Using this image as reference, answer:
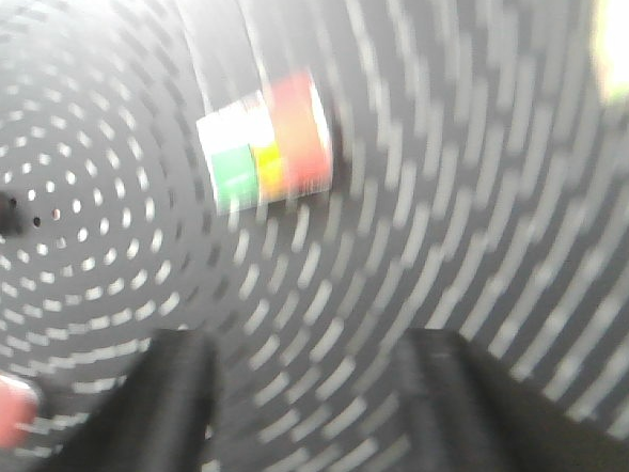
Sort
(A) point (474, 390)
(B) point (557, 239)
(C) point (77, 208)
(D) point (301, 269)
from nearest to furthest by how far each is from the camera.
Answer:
1. (A) point (474, 390)
2. (B) point (557, 239)
3. (D) point (301, 269)
4. (C) point (77, 208)

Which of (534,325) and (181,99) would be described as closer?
(534,325)

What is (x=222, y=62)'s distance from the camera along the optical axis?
0.25 metres

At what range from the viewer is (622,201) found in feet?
0.60

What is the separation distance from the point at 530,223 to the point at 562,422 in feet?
0.43

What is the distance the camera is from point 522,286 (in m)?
0.20

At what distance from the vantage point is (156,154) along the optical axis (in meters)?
0.26

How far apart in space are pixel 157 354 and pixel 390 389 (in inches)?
5.40

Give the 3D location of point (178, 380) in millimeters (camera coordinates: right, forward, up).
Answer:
(-23, 90, -25)

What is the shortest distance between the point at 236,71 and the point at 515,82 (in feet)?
0.40

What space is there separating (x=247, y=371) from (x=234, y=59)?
0.14 m

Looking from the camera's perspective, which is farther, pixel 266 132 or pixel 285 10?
pixel 285 10

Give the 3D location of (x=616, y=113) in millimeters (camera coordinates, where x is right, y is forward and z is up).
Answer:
(104, 185, 42)

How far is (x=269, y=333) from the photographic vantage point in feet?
0.78

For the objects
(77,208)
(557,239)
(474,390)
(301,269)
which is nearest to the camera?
(474,390)

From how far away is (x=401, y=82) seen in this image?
213 millimetres

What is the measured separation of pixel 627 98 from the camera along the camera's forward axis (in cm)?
18.3

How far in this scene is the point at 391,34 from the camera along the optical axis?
215 millimetres

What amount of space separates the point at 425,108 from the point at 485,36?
0.03 meters

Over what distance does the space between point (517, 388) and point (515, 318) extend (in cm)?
11.7

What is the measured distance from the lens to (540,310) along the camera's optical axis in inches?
7.61

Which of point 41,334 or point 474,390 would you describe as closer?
point 474,390

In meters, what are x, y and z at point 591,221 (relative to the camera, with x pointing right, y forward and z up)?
(0.097, 0.188, 0.005)
